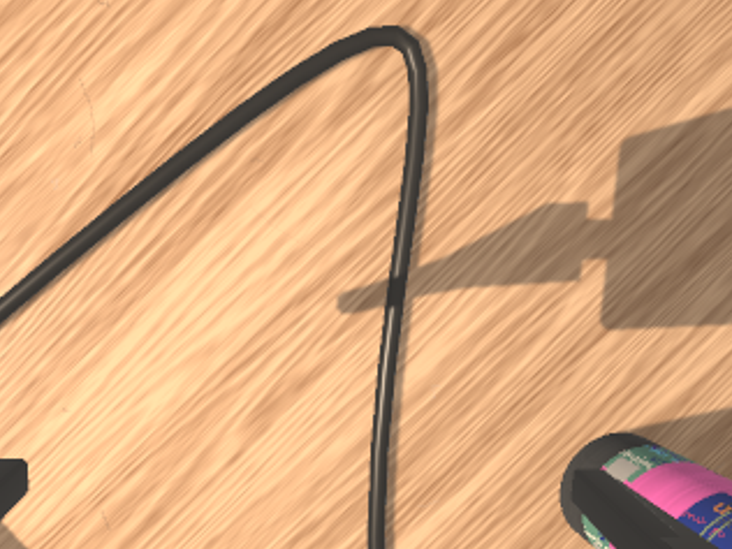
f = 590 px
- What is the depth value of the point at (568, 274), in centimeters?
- 23.7 cm
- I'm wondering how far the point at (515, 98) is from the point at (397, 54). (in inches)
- 1.8 in
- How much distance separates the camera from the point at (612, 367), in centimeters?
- 24.5 cm
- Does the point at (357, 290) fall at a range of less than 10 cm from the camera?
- No
